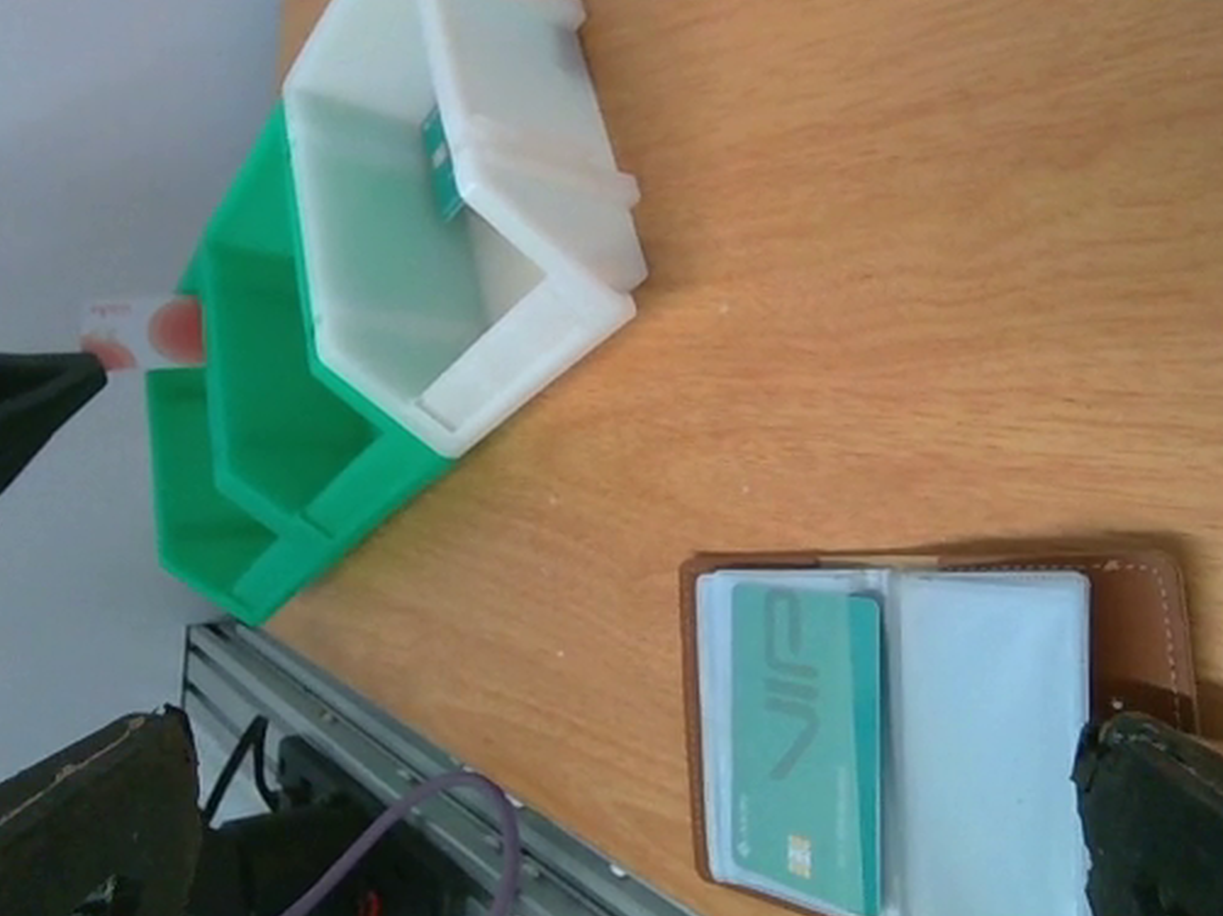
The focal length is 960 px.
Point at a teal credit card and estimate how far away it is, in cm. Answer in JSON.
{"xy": [807, 644], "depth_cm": 27.3}
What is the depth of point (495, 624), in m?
0.413
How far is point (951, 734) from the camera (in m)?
0.231
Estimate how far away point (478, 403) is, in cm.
36.3
